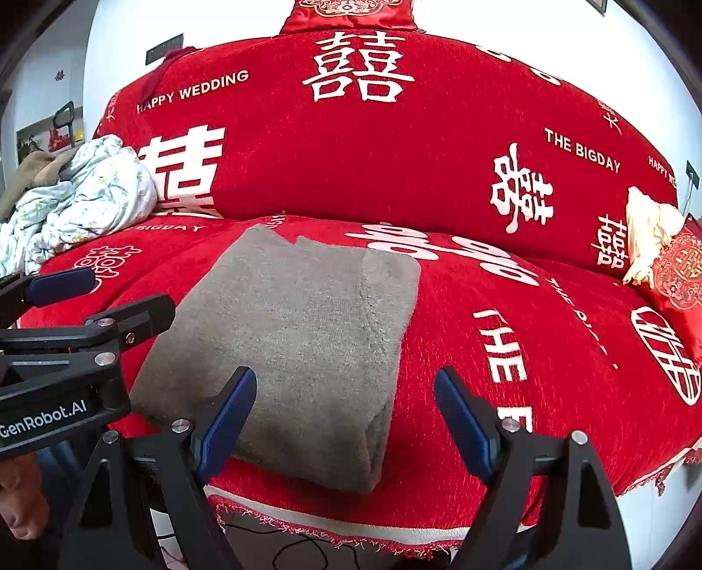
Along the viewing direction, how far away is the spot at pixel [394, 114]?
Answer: 0.470 meters
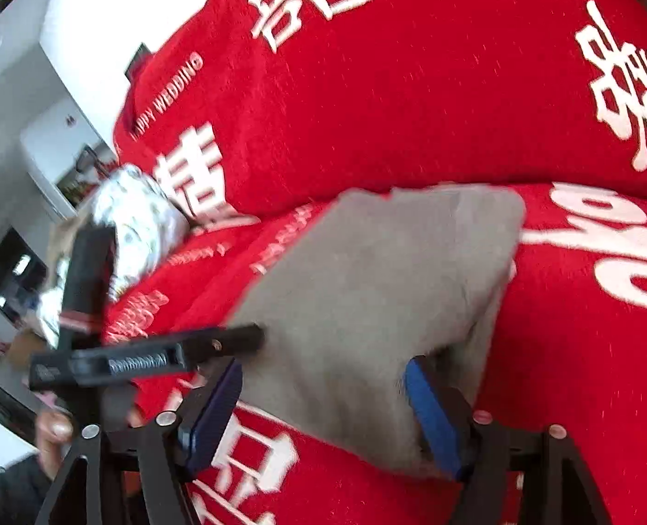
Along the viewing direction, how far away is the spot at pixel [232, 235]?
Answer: 0.630 meters
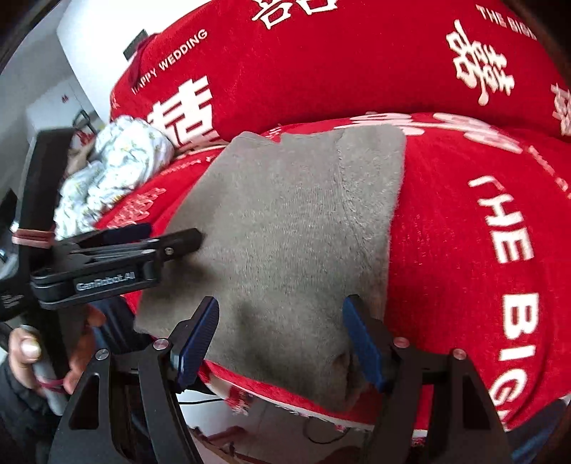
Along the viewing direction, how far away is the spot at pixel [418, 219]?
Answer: 0.156 meters
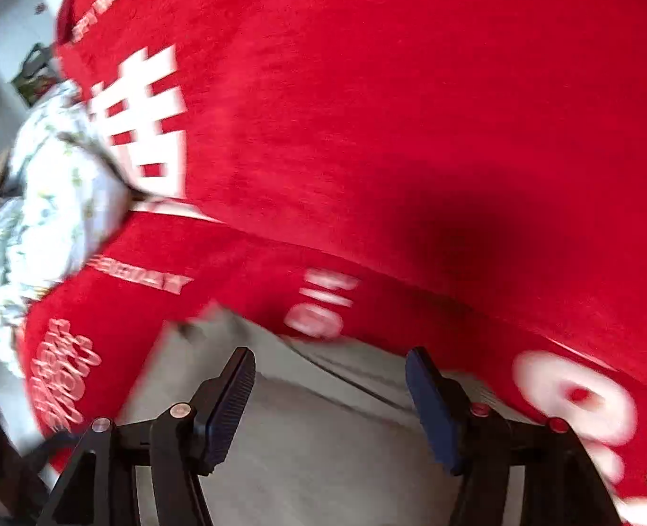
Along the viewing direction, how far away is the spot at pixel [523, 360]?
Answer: 0.193 meters
